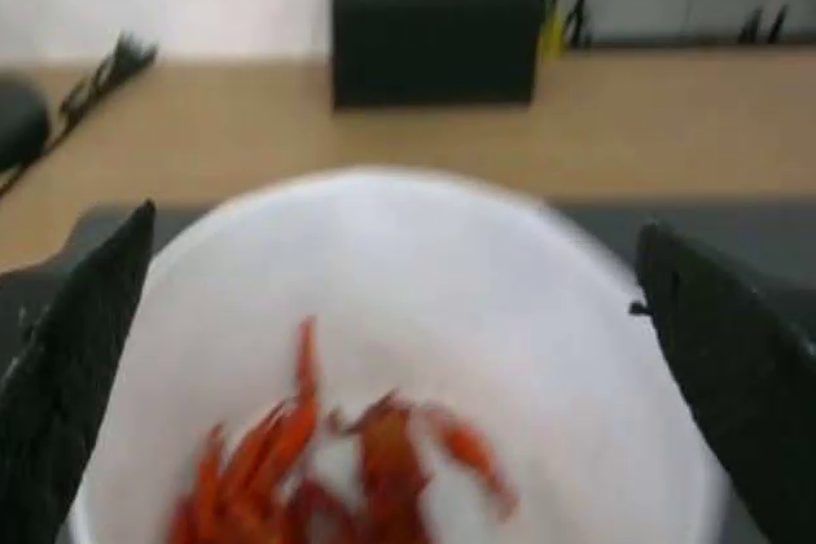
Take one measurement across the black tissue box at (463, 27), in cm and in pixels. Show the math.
Physical size ~ 19.5 cm
Endpoints: (332, 27), (540, 27)
Apparent size = 540 - 332 = 208 px
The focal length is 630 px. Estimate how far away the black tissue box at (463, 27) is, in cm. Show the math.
Depth = focal length * physical size / apparent size = 630 * 19.5 / 208 = 59.1 cm
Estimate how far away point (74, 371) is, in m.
0.099
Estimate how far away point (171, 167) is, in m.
0.543
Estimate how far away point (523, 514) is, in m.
0.304
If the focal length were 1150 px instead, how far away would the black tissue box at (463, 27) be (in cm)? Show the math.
Depth = focal length * physical size / apparent size = 1150 * 19.5 / 208 = 107.8 cm
